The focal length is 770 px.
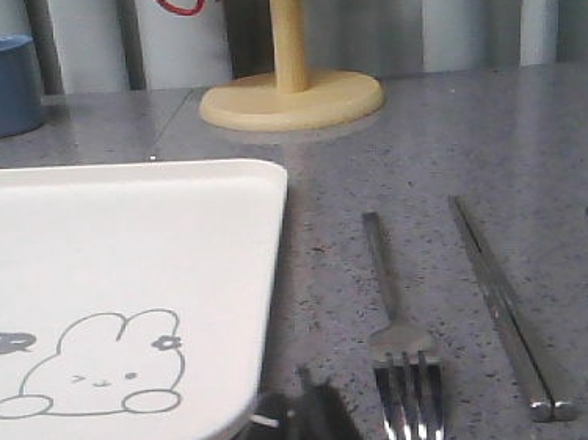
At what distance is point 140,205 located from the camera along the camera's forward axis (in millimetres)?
440

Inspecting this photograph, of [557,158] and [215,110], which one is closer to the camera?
[557,158]

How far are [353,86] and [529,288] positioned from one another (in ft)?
1.06

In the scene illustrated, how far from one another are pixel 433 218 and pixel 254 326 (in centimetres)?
13.4

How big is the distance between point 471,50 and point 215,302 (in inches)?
17.49

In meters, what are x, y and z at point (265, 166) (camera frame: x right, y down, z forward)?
(-0.017, -0.031, 0.453)

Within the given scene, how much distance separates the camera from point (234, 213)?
41.7 centimetres

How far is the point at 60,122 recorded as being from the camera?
628mm

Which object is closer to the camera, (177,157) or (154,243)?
(154,243)

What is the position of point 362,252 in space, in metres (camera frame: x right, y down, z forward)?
(0.033, 0.016, 0.369)

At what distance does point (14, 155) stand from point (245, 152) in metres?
0.17

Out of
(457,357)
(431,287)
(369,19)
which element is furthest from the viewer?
(369,19)

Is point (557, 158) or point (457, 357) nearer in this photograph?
point (457, 357)

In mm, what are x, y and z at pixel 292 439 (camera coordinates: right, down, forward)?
(0, 27, 95)

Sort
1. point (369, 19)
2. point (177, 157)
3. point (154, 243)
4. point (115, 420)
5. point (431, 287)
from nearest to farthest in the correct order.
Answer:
point (115, 420) < point (431, 287) < point (154, 243) < point (177, 157) < point (369, 19)

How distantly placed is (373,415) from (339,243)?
13.4cm

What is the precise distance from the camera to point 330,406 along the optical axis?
106 mm

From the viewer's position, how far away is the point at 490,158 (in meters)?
0.47

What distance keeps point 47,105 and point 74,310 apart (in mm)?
402

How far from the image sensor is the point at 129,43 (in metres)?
0.72

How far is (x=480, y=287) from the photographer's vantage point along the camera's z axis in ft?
1.07

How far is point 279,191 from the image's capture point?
1.423 feet

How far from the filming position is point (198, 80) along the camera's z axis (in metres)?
0.72
